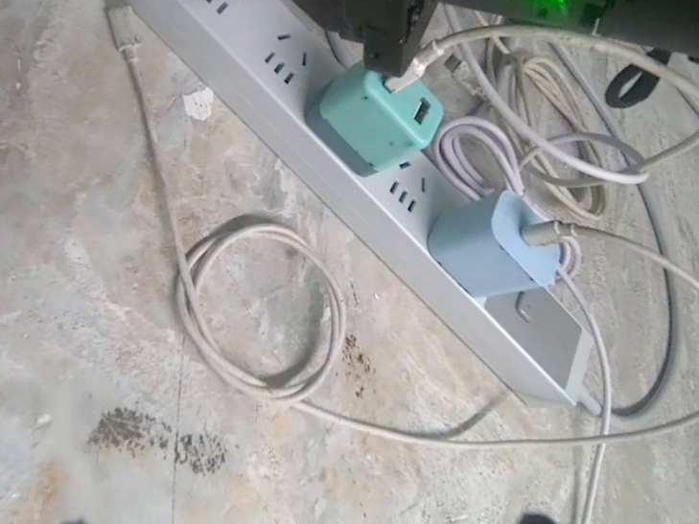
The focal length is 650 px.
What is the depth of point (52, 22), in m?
0.28
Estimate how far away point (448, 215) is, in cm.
31.2
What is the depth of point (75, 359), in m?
0.25
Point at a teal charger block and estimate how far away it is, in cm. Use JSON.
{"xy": [368, 121], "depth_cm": 27.0}
